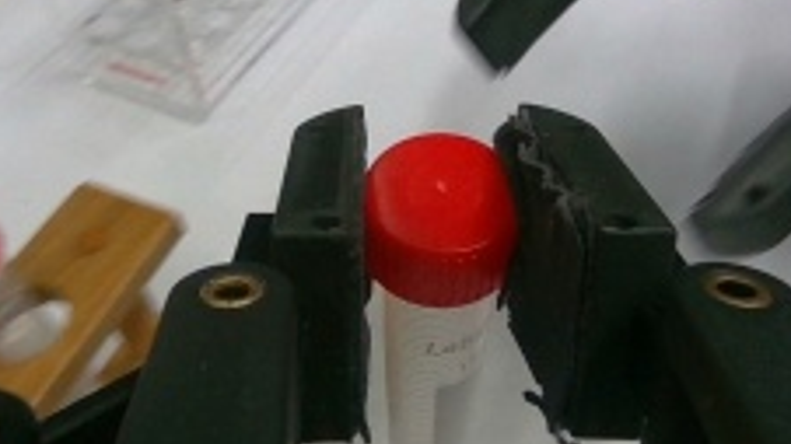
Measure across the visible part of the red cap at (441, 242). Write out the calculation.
Physical size ~ 2.0 cm
Endpoints: (436, 134), (445, 305)
Size in pixels = sqrt((445 - 436)**2 + (305 - 134)**2) = 171 px
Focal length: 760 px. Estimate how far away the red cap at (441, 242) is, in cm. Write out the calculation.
Distance from the camera = focal length * physical size / size in pixels = 760 * 2.0 / 171 = 8.9 cm
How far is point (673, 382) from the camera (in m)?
0.069
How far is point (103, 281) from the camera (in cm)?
20.2
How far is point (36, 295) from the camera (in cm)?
20.3
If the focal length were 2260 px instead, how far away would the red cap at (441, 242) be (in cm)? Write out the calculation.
Distance from the camera = focal length * physical size / size in pixels = 2260 * 2.0 / 171 = 26.4 cm
